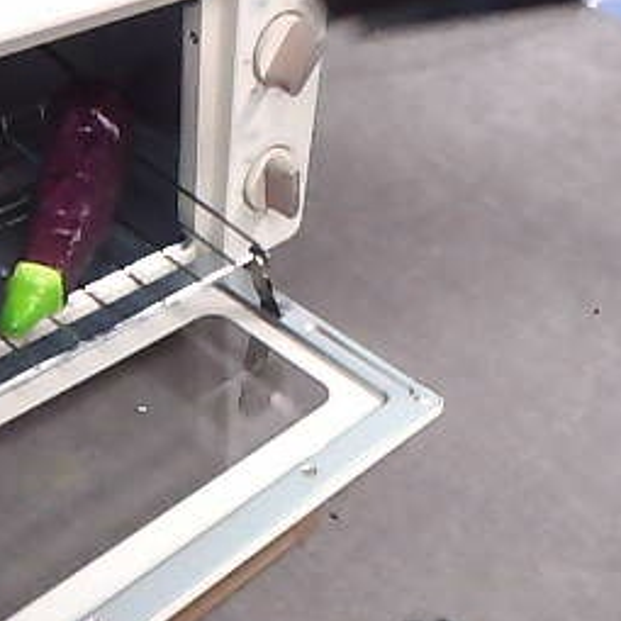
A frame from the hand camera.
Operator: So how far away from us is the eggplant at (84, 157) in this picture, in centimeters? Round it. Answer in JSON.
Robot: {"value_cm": 52}
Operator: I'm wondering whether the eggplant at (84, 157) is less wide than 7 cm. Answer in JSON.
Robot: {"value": true}
